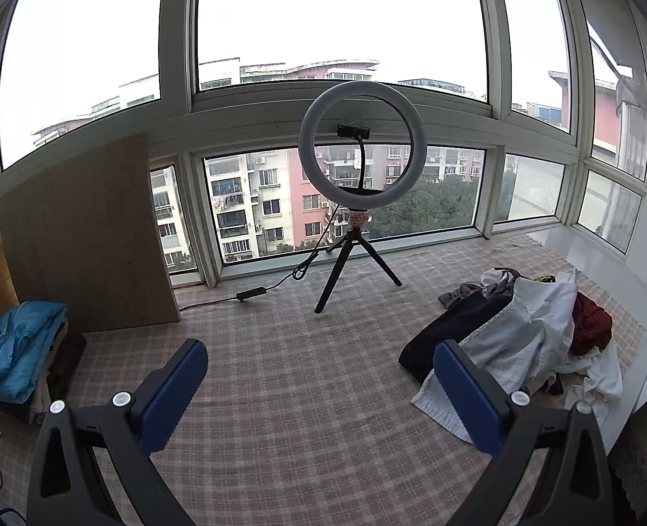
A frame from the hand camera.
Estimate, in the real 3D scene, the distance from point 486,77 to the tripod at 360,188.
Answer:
approximately 25.2 inches
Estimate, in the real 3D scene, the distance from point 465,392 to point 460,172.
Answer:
approximately 33.2 inches
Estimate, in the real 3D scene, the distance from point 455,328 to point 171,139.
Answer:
approximately 24.4 inches
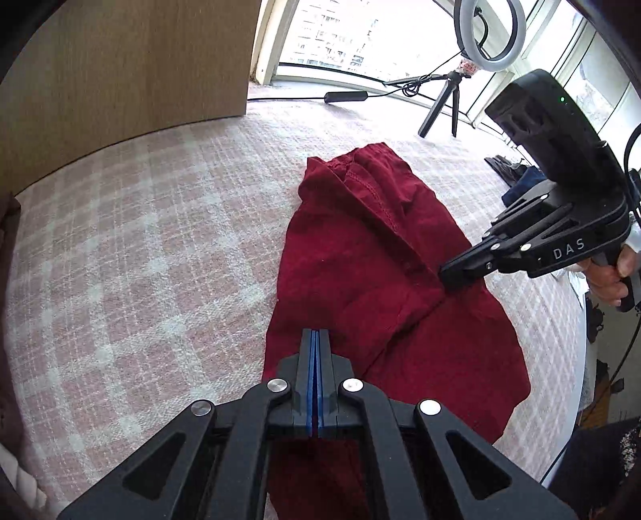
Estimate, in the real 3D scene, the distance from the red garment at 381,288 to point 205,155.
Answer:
approximately 6.7 inches
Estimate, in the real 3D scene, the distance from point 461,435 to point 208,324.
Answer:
approximately 4.6 inches
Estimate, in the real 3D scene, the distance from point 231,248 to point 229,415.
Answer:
approximately 3.9 inches
